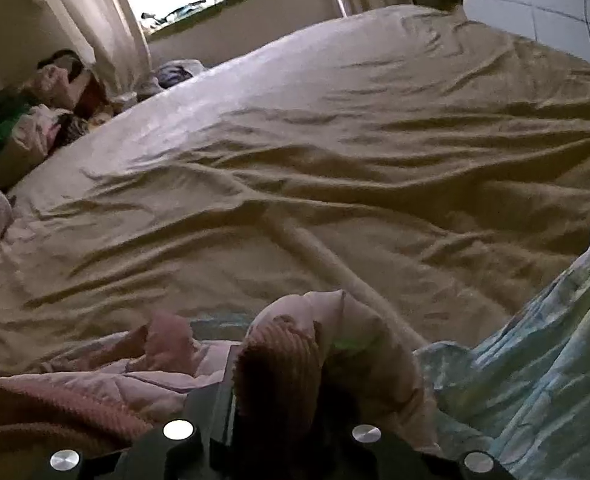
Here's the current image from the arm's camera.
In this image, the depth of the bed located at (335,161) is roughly 0.44m.
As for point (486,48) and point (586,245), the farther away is point (486,48).
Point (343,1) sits 1.93m from the camera.
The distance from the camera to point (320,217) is 0.39m.
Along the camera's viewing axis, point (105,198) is 0.69m out.
